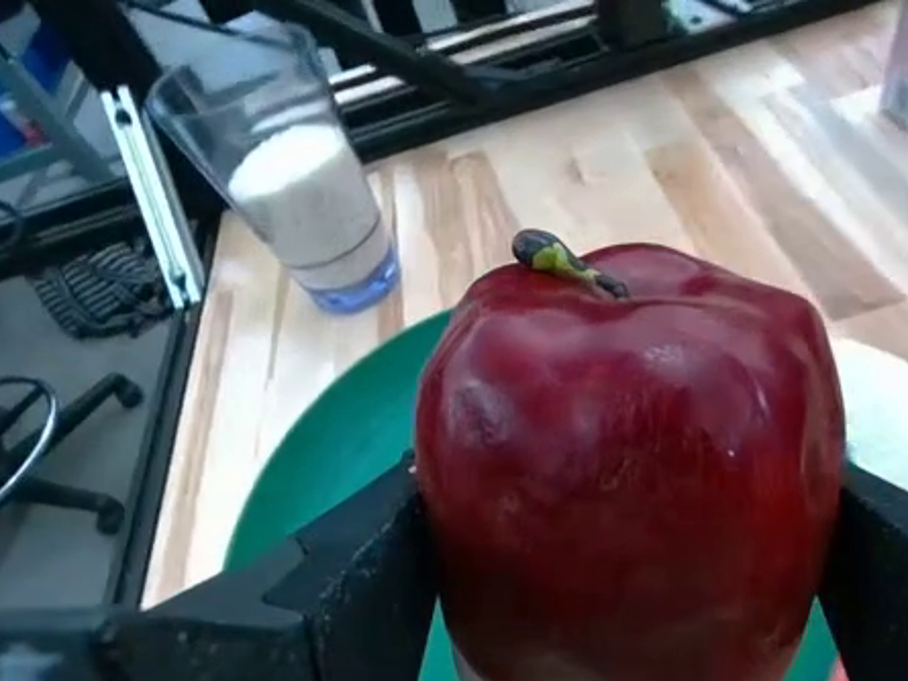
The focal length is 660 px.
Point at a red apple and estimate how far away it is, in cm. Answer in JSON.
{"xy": [631, 439], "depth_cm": 7.3}
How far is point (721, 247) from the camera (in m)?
0.391
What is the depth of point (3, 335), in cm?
191.2
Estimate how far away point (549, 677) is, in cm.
8.5
